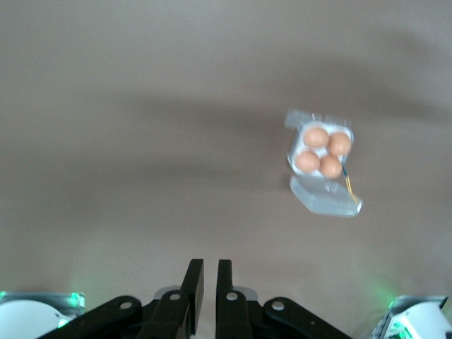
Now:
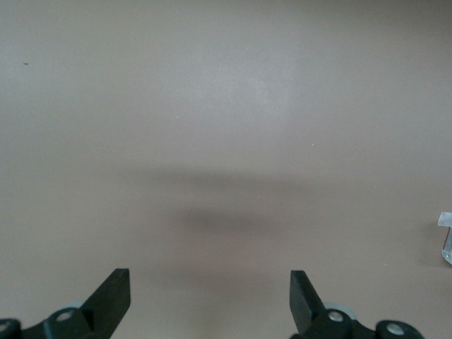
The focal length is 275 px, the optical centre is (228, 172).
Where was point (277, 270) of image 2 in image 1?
[95, 178]
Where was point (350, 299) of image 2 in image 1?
[187, 209]
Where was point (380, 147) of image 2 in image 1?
[214, 17]
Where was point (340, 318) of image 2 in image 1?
on the gripper
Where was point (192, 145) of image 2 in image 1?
out of view
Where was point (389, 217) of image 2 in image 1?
[228, 116]
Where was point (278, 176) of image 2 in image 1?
[73, 49]
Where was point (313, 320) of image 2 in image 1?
on the gripper
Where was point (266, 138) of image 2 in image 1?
out of view
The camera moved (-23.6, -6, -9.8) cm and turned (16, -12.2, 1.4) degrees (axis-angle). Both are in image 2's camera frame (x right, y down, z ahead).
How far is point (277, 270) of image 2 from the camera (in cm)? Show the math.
Match in image 1: (95, 178)
Lens distortion: small
With the camera's turn undone = (95, 178) rotated by (-16, 12.2, -1.4) degrees = (159, 257)
Parallax in x = 159 − 277 = -118 px
Pixels from centre = 159 − 228 = -69 px
Depth = (focal length × move right − pixels from centre × move ahead) / parallax = (275 × (-23.6) − (-69) × (-9.8)) / (-118) = (-6490 − 676.2) / (-118) = -7166.2 / (-118) = 60.7 cm
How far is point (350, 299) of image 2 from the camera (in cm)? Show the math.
Match in image 1: (187, 209)
Lens distortion: small
With the camera's turn undone = (187, 209) rotated by (-16, 12.2, -1.4) degrees = (247, 292)
Parallax in x = 247 − 350 = -103 px
Pixels from centre = 247 − 228 = 19 px
Depth = (focal length × move right − pixels from centre × move ahead) / parallax = (275 × (-23.6) − 19 × (-9.8)) / (-103) = (-6490 − (-186.2)) / (-103) = -6303.8 / (-103) = 61.2 cm
